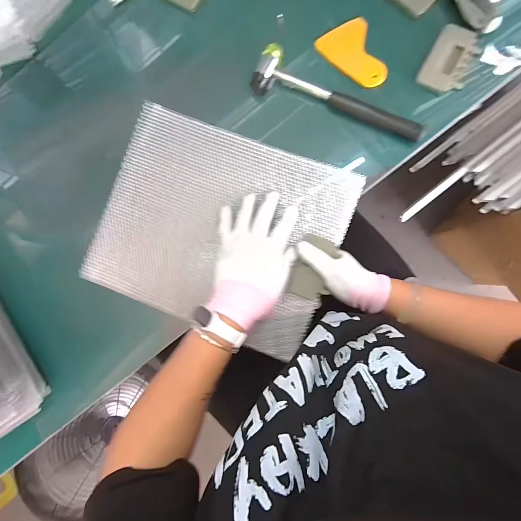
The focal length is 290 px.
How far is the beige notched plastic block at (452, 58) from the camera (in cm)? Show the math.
Endpoints: (466, 28), (435, 91)
Actual span ≈ 9.3 cm
Span in pixels = √((466 - 435)² + (91 - 28)²) = 70 px
Distance = focal length · actual span / span in pixels = 290 · 9.3 / 70 = 38.5 cm
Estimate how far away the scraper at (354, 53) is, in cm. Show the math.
Endpoints: (340, 24), (372, 88)
Actual span ≈ 10.0 cm
Span in pixels = √((372 - 340)² + (88 - 24)²) = 72 px
Distance = focal length · actual span / span in pixels = 290 · 10.0 / 72 = 40.3 cm
